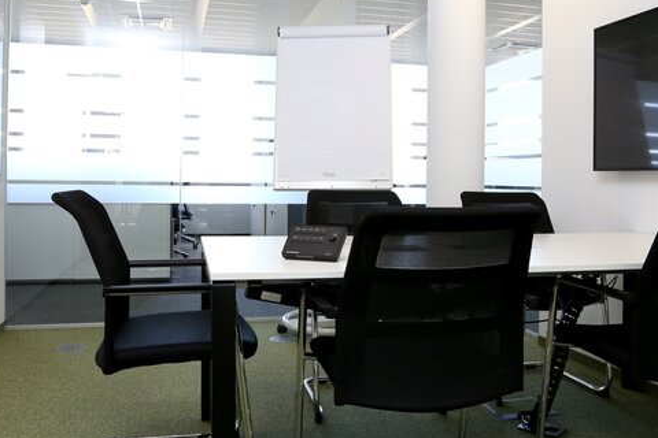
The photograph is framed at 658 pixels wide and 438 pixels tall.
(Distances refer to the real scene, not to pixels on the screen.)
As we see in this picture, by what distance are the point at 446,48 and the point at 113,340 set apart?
3037 millimetres

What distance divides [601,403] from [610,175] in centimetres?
127

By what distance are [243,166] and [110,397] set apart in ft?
6.92

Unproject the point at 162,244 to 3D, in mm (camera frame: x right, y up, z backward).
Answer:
(-1276, -181, -4396)

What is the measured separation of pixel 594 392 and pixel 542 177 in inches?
58.9

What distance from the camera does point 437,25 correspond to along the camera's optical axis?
4.07m

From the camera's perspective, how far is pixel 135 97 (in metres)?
4.25

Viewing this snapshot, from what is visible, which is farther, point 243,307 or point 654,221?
point 243,307

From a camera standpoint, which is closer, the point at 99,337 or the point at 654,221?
the point at 654,221

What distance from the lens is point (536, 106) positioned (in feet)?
14.0

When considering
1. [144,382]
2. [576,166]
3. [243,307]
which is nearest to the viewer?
[144,382]

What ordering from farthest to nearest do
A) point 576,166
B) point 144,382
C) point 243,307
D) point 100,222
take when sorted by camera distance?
point 243,307
point 576,166
point 144,382
point 100,222

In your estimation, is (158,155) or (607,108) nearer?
(607,108)

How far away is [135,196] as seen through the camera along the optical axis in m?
4.32

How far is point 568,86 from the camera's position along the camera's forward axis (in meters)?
3.78

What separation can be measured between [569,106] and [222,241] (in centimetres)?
249

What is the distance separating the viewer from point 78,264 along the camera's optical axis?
4232mm

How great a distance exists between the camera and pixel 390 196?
3.39 metres

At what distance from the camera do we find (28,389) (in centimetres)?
299

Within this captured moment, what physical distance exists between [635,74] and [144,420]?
300cm

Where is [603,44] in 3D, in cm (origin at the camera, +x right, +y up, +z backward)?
(155, 100, -334)

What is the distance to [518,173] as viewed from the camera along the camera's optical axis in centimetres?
449

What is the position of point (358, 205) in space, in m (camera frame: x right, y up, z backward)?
(0.16, 0.09, -3.41)
